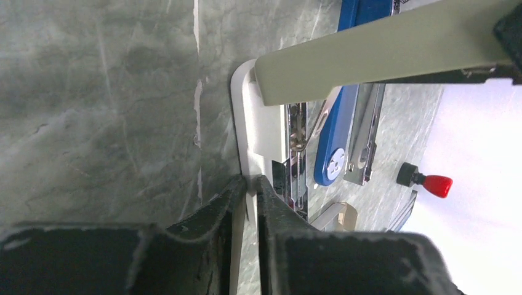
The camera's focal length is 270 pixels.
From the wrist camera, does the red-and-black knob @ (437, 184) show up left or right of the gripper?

right

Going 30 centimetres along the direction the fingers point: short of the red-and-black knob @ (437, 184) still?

no

